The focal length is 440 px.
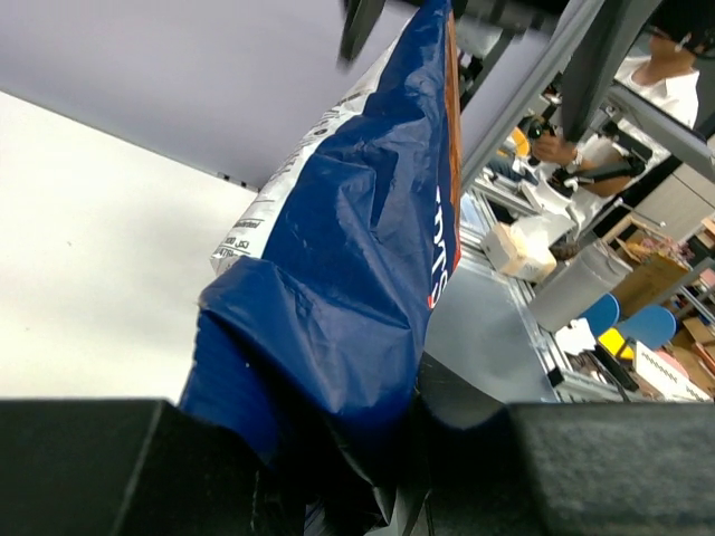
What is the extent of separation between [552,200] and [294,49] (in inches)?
39.57

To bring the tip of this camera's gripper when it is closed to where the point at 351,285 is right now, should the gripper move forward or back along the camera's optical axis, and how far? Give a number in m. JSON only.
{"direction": "back", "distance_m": 0.067}

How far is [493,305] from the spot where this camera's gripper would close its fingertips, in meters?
0.72

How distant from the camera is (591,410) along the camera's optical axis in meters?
0.03

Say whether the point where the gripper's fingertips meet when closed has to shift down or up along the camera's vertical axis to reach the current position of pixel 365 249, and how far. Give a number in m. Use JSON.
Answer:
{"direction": "up", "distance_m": 0.024}

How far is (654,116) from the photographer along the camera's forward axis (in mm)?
723

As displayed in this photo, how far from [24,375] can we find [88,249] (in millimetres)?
163

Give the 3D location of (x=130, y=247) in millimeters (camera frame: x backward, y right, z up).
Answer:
(-505, -267, 29)

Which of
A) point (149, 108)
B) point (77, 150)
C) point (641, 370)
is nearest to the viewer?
point (77, 150)

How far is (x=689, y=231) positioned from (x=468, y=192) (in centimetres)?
322.5

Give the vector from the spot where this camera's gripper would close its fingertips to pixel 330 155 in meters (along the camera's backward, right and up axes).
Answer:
(0.050, -0.005, 0.046)

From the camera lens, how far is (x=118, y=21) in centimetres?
60.2

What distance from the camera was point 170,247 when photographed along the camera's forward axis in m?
0.53

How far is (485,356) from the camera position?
68.9cm

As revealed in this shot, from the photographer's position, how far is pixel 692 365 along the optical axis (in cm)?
278.2

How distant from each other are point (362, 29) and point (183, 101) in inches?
23.76

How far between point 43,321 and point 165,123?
0.42 metres

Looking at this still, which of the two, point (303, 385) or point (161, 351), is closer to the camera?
point (303, 385)

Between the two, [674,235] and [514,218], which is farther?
[674,235]

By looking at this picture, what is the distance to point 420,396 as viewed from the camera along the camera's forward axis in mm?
81

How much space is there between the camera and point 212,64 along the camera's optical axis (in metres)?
0.65

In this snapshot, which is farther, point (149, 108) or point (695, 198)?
point (695, 198)

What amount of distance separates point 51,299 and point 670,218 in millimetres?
4380

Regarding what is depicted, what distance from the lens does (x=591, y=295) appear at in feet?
2.60

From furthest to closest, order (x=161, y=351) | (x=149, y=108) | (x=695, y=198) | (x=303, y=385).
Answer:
(x=695, y=198) > (x=149, y=108) > (x=161, y=351) > (x=303, y=385)

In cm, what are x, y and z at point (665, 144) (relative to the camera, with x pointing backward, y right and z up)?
(-74.2, 52.7, 22.0)

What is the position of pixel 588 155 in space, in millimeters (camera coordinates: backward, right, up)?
(-1362, 722, 367)
